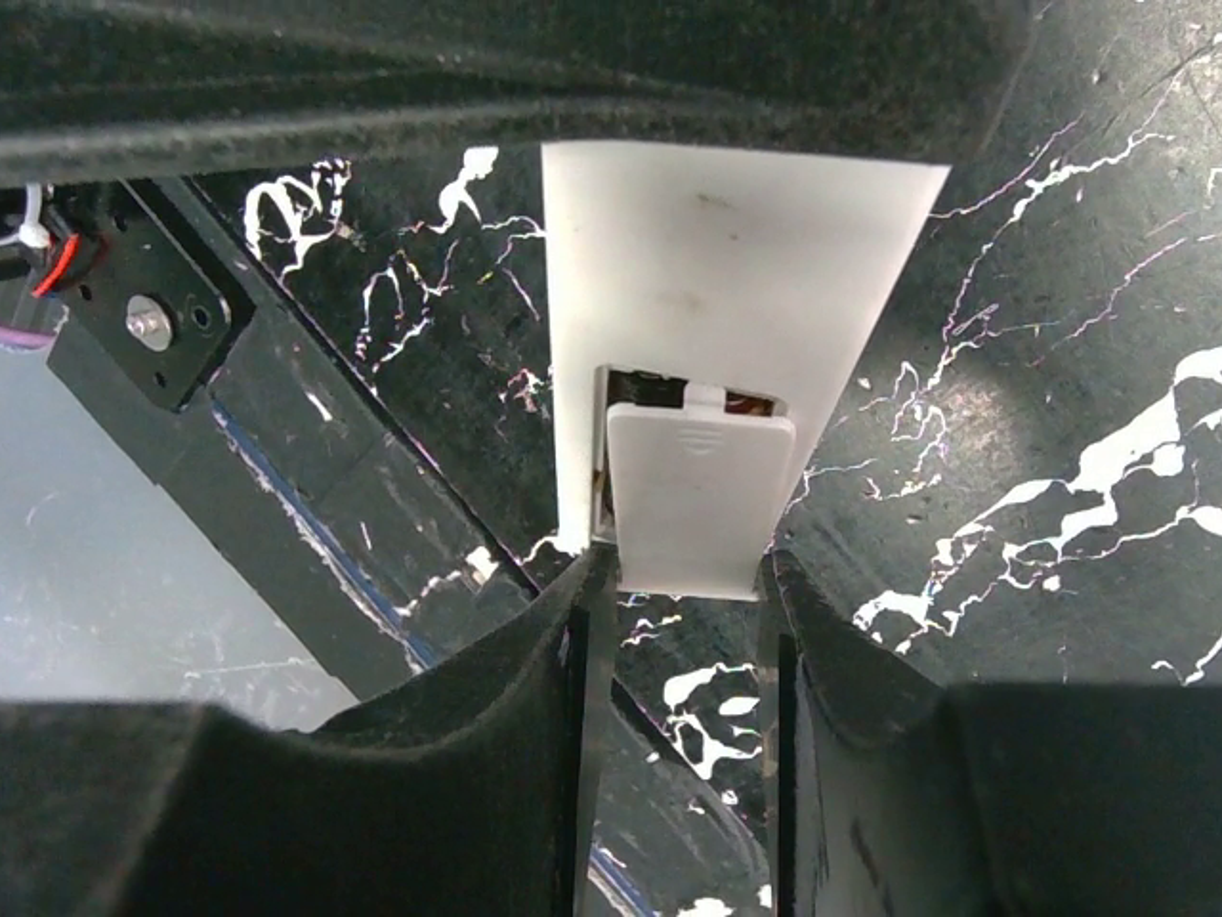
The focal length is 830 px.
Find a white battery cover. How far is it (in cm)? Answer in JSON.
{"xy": [697, 503], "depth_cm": 12.5}
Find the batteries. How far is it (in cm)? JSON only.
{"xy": [652, 394], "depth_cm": 10.3}
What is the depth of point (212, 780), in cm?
3.8
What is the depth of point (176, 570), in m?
0.360
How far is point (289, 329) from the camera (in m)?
0.283
